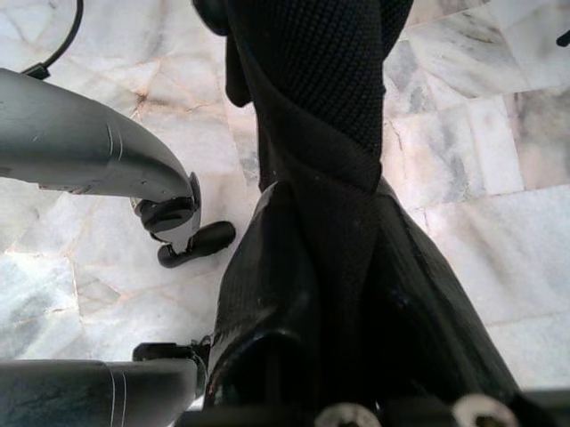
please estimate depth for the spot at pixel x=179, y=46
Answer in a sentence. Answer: It's 1064 mm away.
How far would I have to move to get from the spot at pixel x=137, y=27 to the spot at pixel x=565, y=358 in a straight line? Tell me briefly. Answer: About 1445 mm, straight-line.
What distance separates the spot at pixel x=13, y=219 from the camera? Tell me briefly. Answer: About 893 mm.
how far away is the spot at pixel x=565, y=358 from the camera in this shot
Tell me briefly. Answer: Depth: 842 mm.
